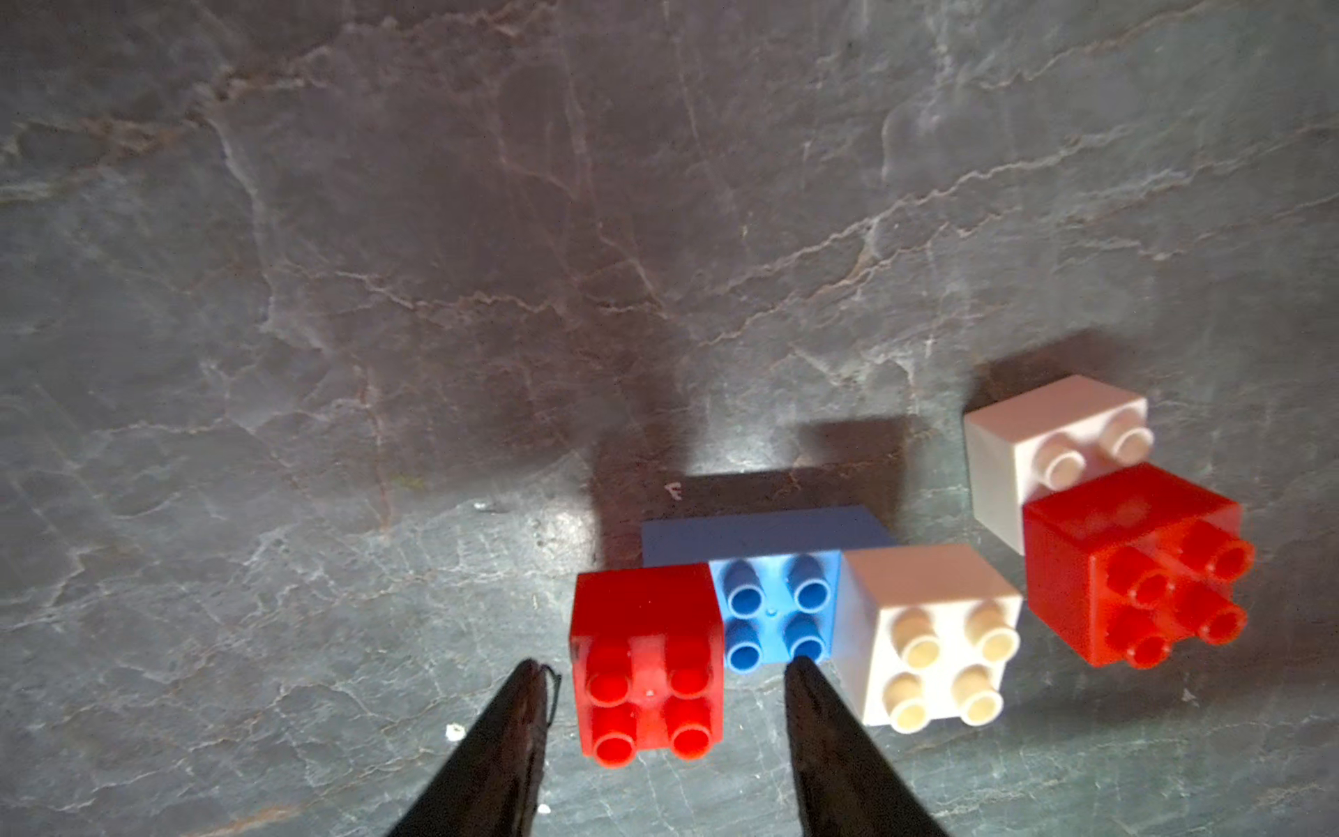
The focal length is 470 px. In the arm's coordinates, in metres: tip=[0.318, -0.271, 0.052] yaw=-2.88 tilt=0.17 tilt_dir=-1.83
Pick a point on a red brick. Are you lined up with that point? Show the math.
Red brick: at (648, 662)
Where the gripper would land: (665, 683)
Gap right in the image ≈ -0.004 m
Gap up in the image ≈ 0.006 m
Image right, in the arm's axes = (cos(yaw), sin(yaw)) = (cos(-2.88), sin(-2.88)) = (-0.966, -0.259)
Image up, in the arm's axes = (-sin(yaw), cos(yaw)) = (0.259, -0.966)
Move = gap right * image right + gap up * image up = -0.004 * (-0.966, -0.259) + 0.006 * (0.259, -0.966) = (0.005, -0.005) m
Goal = tip + move = (0.318, -0.271) + (0.005, -0.005) = (0.323, -0.276) m
Distance to move = sqrt(0.005^2 + (-0.005)^2) = 0.007 m
Lined up (within 0.02 m)? 0.007 < 0.02, so yes
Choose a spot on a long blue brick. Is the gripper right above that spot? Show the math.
Long blue brick: at (768, 540)
Where the gripper would land: (665, 683)
Gap right in the image ≈ 0.028 m
Gap up in the image ≈ 0.013 m
Image right, in the arm's axes = (cos(yaw), sin(yaw)) = (cos(-2.88), sin(-2.88)) = (-0.966, -0.259)
Image up, in the arm's axes = (-sin(yaw), cos(yaw)) = (0.259, -0.966)
Move = gap right * image right + gap up * image up = 0.028 * (-0.966, -0.259) + 0.013 * (0.259, -0.966) = (-0.024, -0.020) m
Goal = tip + move = (0.318, -0.271) + (-0.024, -0.020) = (0.294, -0.291) m
Distance to move = sqrt((-0.024)^2 + (-0.020)^2) = 0.031 m
Lined up (within 0.02 m)? 0.031 >= 0.02, so no
